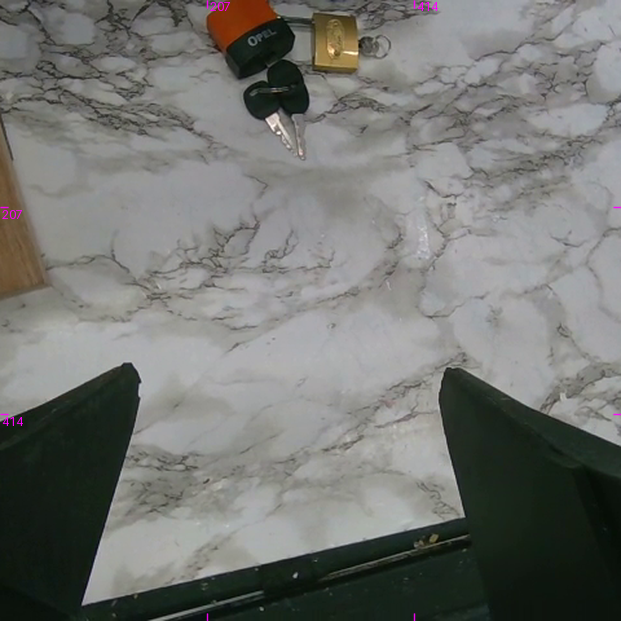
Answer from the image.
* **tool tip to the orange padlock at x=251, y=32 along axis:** 266 mm
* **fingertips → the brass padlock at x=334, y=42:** 289 mm
